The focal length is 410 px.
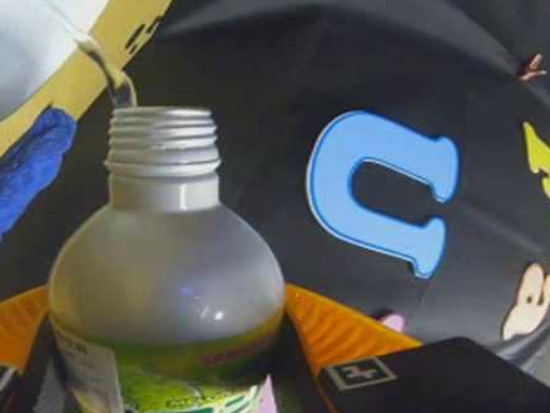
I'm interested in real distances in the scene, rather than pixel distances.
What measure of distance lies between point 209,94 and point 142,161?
20.53 inches

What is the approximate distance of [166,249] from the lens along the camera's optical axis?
0.312 ft

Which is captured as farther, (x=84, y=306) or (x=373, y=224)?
(x=373, y=224)

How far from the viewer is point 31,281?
464 mm

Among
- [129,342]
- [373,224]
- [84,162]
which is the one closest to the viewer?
[129,342]

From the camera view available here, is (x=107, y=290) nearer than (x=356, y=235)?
Yes

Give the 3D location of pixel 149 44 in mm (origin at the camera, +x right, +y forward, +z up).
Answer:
(-189, 552, 286)

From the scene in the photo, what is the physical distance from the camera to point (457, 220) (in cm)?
68.4

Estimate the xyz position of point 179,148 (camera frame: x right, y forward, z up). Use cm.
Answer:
(-2.4, 9.6, 1.6)

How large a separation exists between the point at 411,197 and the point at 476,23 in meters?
0.388

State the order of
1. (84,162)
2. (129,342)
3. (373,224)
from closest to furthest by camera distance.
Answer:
(129,342)
(84,162)
(373,224)

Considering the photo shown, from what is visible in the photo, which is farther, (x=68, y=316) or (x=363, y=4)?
(x=363, y=4)

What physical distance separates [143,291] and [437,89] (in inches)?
27.61

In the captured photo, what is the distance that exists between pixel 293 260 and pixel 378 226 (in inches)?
6.03

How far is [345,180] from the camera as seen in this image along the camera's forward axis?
1.983 feet

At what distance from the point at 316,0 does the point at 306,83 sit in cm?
15.4

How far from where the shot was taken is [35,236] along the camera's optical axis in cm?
47.2

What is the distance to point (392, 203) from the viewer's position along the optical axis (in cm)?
63.3

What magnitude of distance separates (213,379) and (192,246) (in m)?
0.044

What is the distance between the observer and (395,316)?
0.597 metres

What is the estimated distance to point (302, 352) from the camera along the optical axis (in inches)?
4.19

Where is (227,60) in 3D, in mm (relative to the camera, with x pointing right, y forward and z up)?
(-67, 572, 252)

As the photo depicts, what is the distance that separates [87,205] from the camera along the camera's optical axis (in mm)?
501
